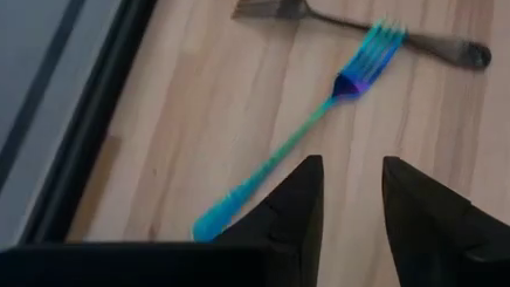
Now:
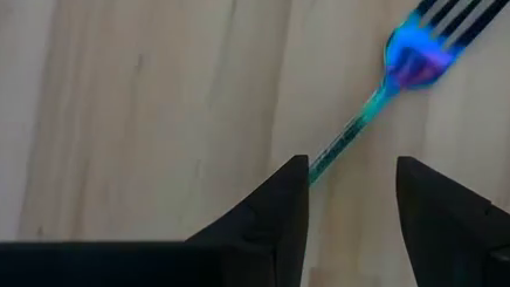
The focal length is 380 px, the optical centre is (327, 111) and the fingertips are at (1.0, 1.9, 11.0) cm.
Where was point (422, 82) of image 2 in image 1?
[352, 97]
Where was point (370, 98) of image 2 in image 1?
[324, 105]
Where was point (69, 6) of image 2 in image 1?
[183, 63]
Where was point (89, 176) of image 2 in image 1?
[182, 145]
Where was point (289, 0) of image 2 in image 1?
[288, 60]
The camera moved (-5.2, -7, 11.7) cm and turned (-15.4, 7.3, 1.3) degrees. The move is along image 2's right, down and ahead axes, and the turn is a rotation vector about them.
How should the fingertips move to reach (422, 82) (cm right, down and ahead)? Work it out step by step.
Same point in image 1: (352, 97)
Lens distortion: small
With the camera's turn undone = (352, 97) rotated by (15.4, -7.3, -1.3) degrees = (302, -9)
Shift in x = 302 - 422 = -120 px
Pixels from centre = 302 - 327 = -25 px
Depth = (focal length · move right - pixels from centre · move ahead) / shift = (380 · (-5.2) - (-25) · 11.7) / (-120) = (-1976 - (-292.5)) / (-120) = -1683.5 / (-120) = 14.0 cm
Right of the camera = (x - centre x) · depth / focal length = (422 - 327) · 14.0 / 380 = 3.5 cm
Down from the camera = (y - centre y) · depth / focal length = (82 - 111) · 14.0 / 380 = -1.1 cm
From the fingertips = (right, down, depth) - fingertips = (3.5, -1.1, 14.0) - (1.0, 1.9, 11.0) = (2.5, -3.0, 3.0) cm
Would closing now pinch that exact spot? no
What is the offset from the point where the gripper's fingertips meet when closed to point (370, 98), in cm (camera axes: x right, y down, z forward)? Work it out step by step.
Same point in image 1: (324, 105)
Lens distortion: small
With the camera's turn undone = (324, 105) rotated by (15.4, -7.3, -1.3) degrees = (272, 0)
Shift in x = 272 - 370 = -98 px
Pixels from centre = 272 - 327 = -55 px
Depth = (focal length · move right - pixels from centre · move ahead) / shift = (380 · (-5.2) - (-55) · 11.7) / (-98) = (-1976 - (-643.5)) / (-98) = -1332.5 / (-98) = 13.6 cm
Right of the camera = (x - centre x) · depth / focal length = (370 - 327) · 13.6 / 380 = 1.5 cm
Down from the camera = (y - centre y) · depth / focal length = (98 - 111) · 13.6 / 380 = -0.5 cm
From the fingertips = (right, down, depth) - fingertips = (1.5, -0.5, 13.6) - (1.0, 1.9, 11.0) = (0.5, -2.4, 2.6) cm
Would closing now pinch that exact spot? no
